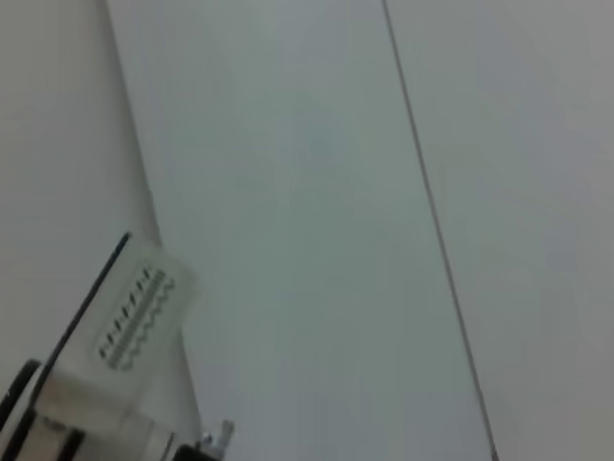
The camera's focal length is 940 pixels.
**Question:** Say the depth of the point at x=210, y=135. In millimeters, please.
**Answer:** 874 mm

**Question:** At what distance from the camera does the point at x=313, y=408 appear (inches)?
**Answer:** 31.6 in

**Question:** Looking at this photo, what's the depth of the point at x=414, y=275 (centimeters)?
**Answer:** 69.0 cm

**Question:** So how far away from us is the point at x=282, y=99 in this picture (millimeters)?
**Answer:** 785 mm

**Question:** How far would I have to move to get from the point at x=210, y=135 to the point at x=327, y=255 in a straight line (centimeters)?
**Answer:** 18.7 cm

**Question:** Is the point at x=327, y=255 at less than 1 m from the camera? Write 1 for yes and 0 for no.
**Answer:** 1

